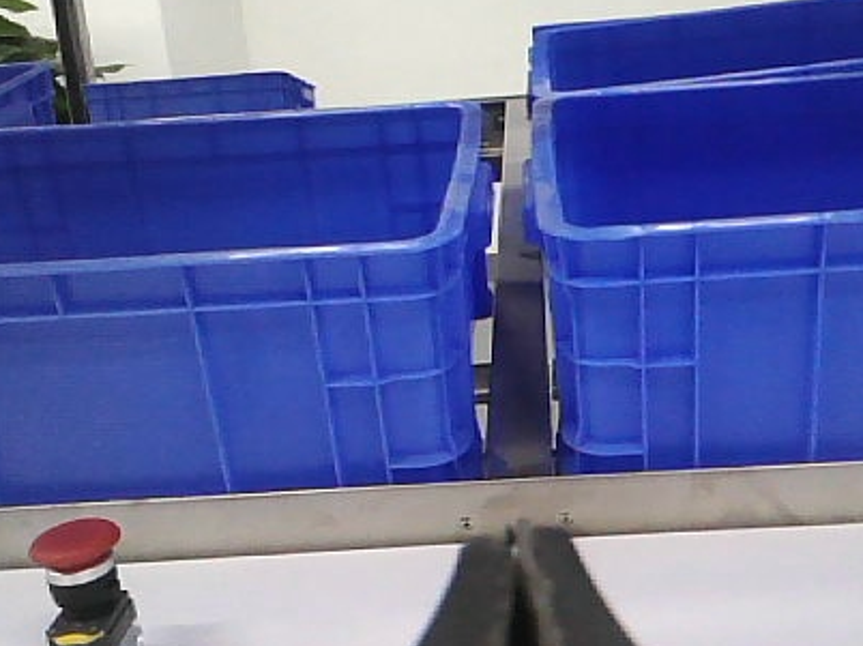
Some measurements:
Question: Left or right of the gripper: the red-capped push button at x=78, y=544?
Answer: Easy: left.

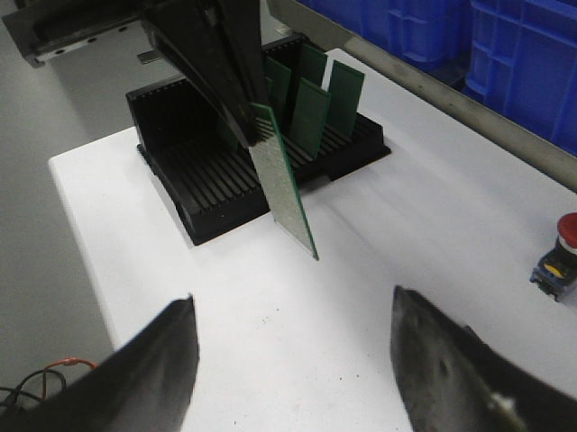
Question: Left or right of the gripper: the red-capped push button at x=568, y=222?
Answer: Easy: right.

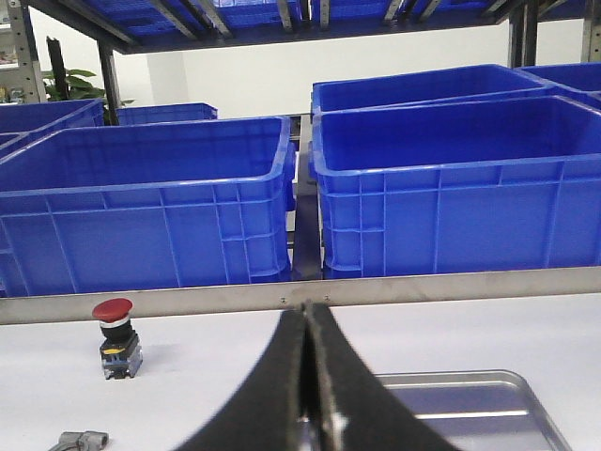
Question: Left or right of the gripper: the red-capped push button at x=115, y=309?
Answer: Easy: left.

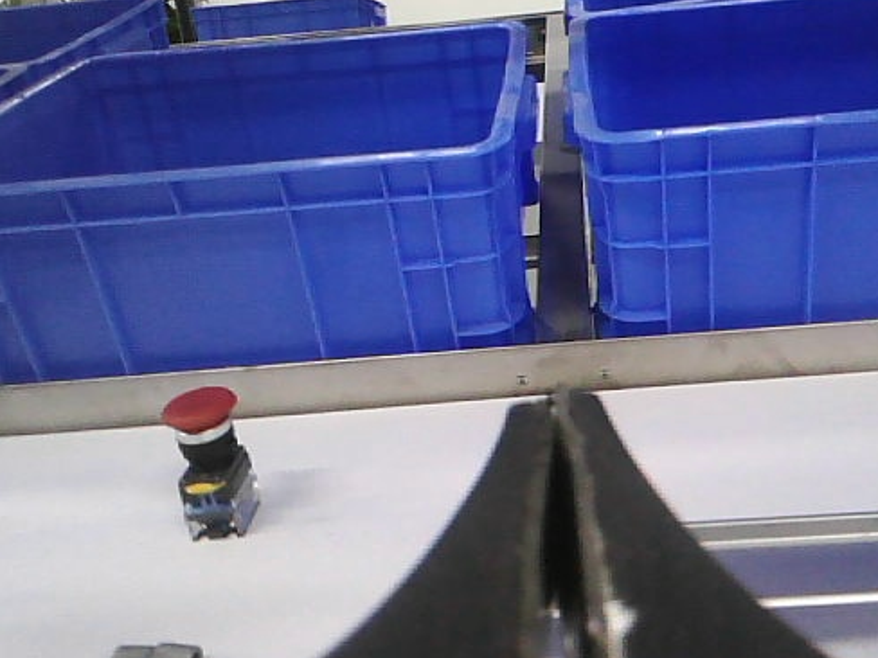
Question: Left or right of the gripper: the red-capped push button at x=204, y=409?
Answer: Easy: left.

